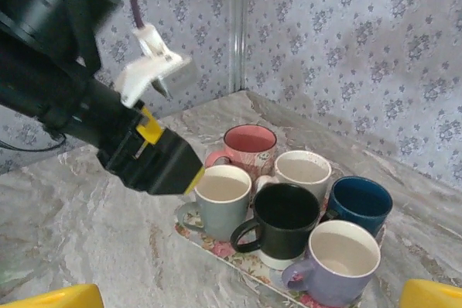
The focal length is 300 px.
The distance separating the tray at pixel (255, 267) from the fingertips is 360 millimeters.
